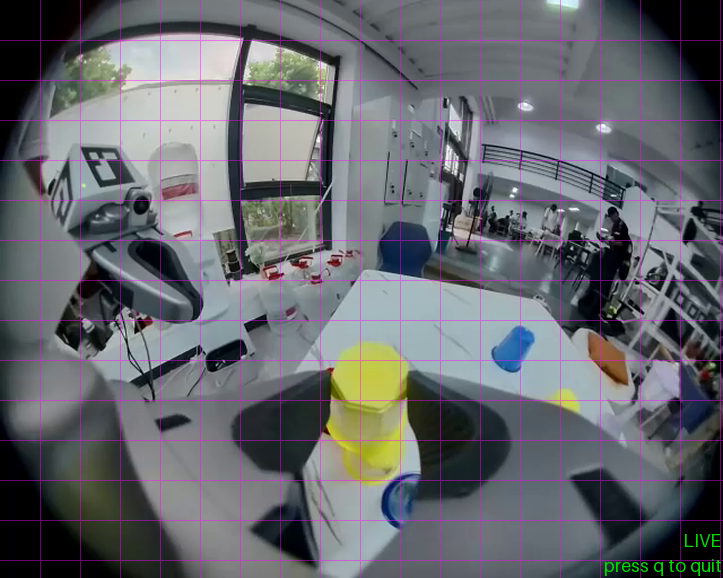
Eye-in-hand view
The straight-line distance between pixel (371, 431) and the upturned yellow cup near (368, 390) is 4.3 cm.
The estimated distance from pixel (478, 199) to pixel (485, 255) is 106.5 cm.
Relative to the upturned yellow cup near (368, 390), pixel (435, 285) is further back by 45.9 cm.
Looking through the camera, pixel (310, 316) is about 116.1 cm away.
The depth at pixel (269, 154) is 117.1 cm.
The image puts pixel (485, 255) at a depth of 284.9 cm.
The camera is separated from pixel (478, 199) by 237.7 cm.
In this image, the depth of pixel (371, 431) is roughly 10.4 cm.
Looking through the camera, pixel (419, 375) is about 9.7 cm away.
